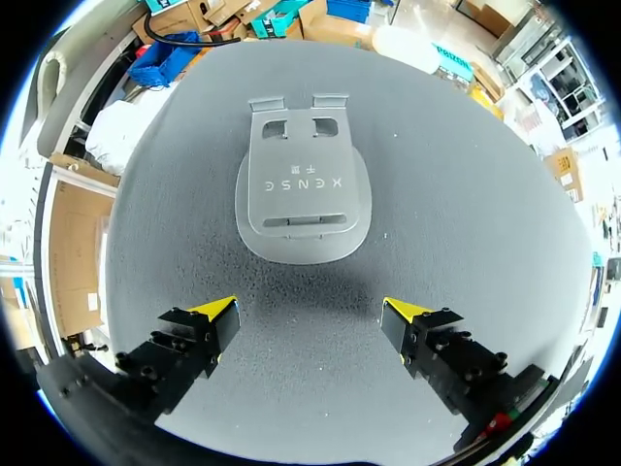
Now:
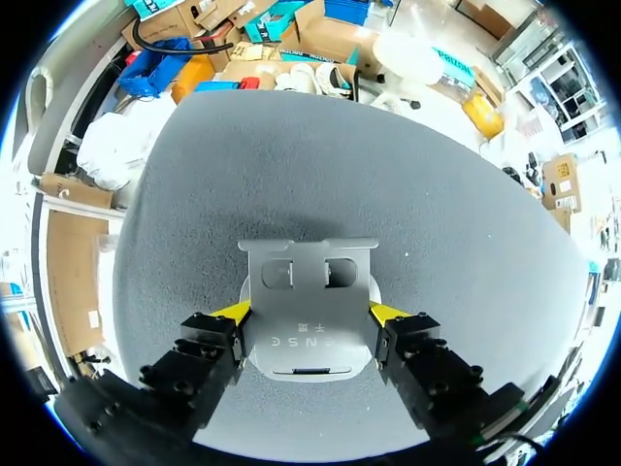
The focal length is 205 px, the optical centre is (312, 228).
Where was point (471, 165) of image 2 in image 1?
[447, 91]
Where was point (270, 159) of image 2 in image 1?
[280, 72]
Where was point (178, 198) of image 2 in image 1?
[202, 99]
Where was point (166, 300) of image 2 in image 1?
[170, 178]
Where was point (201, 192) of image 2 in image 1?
[223, 93]
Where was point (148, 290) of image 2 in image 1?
[155, 174]
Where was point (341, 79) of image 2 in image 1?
hidden
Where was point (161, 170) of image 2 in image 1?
[190, 86]
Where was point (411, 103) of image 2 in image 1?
hidden
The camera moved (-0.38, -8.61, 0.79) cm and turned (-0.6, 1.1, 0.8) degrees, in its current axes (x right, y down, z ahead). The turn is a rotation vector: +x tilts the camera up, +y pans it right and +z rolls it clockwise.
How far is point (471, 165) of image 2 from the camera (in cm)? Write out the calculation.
Match in image 1: (447, 91)
Lens distortion: too large to triangulate
Estimated depth: about 12.8 cm
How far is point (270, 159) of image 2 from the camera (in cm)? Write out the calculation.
Match in image 1: (280, 72)
Lens distortion: too large to triangulate
Estimated depth: about 12.2 cm
